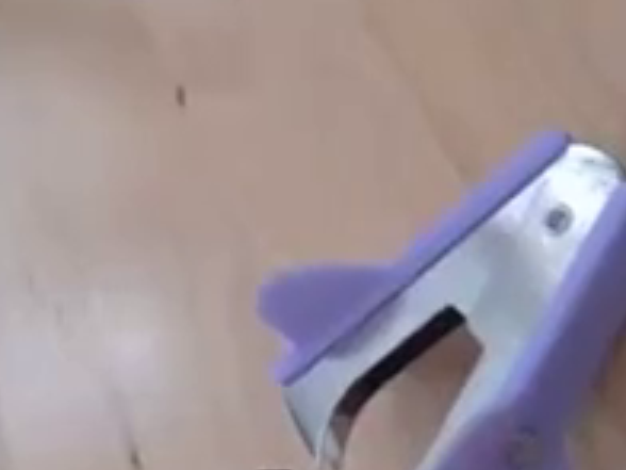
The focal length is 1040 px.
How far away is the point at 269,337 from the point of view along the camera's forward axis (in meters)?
0.185

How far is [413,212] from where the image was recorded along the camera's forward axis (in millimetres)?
163

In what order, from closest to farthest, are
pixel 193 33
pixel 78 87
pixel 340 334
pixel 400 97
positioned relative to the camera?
1. pixel 340 334
2. pixel 400 97
3. pixel 193 33
4. pixel 78 87

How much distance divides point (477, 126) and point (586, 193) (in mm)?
33

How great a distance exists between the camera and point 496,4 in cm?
15.9

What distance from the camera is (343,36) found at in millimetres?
186

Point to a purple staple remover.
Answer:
(464, 398)

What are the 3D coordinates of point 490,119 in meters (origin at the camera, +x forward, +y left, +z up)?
(0.155, -0.027, 0.017)

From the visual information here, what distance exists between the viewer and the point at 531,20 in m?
0.152

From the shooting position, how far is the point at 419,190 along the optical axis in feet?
0.537

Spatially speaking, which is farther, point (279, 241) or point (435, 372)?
point (279, 241)

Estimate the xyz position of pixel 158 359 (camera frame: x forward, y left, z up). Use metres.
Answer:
(0.213, 0.031, -0.025)

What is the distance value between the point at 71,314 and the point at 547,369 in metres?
0.149

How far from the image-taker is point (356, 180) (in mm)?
176

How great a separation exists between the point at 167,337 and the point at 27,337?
2.54 inches

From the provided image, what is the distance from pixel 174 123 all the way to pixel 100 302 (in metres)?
0.044

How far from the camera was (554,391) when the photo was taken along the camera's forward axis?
0.402 feet

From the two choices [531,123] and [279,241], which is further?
[279,241]
